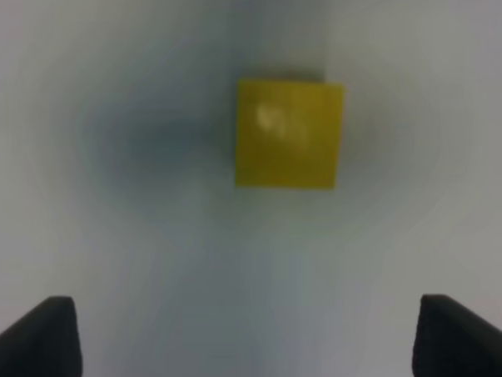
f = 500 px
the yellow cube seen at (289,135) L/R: right
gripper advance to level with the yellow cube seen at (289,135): 0.087 m
